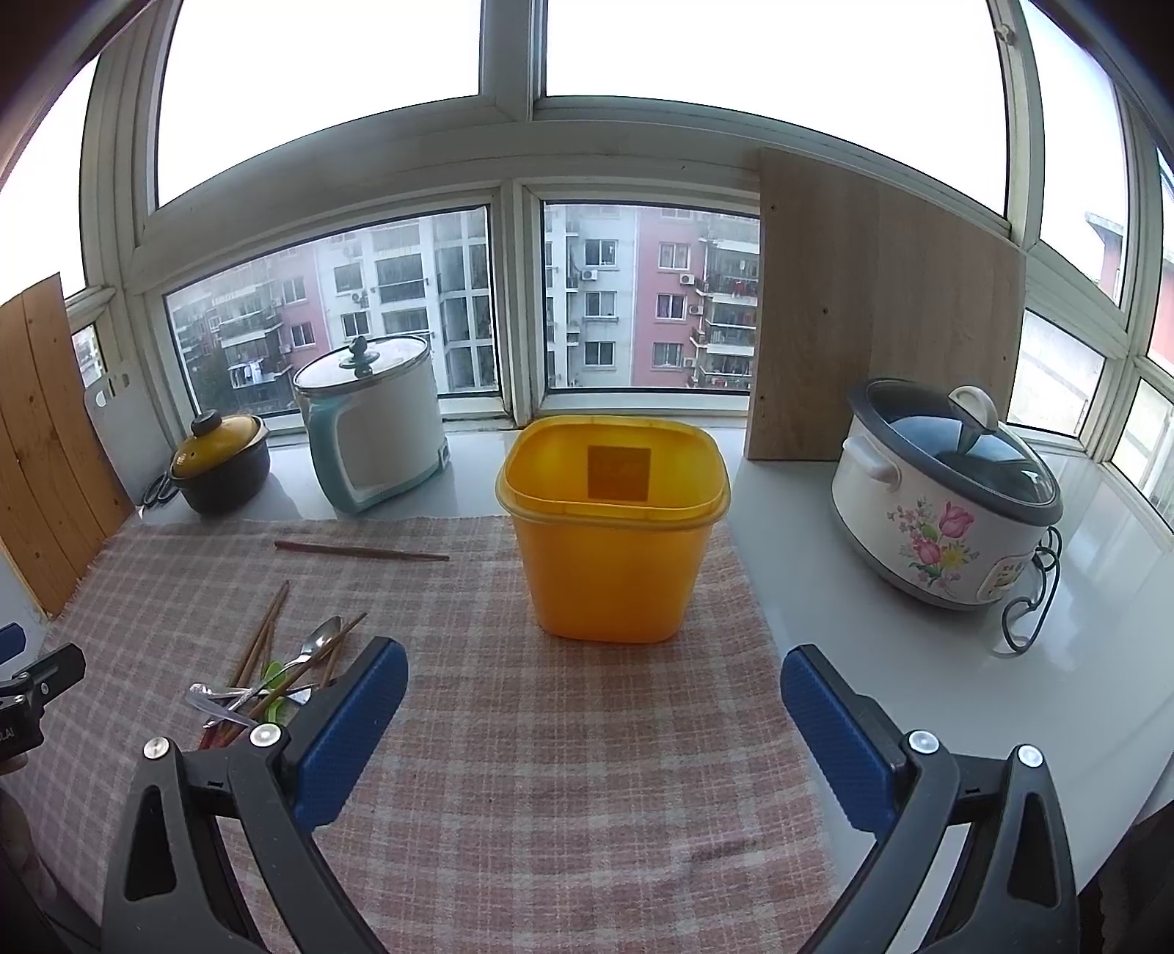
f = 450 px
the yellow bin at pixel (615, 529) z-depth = 25.1 centimeters
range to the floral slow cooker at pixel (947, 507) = 28.9 centimeters
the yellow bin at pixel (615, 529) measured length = 17.1 centimeters
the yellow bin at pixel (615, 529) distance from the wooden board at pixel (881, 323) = 51.1 centimeters
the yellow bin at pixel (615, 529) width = 11.9 centimeters
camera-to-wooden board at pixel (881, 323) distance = 47.6 centimeters
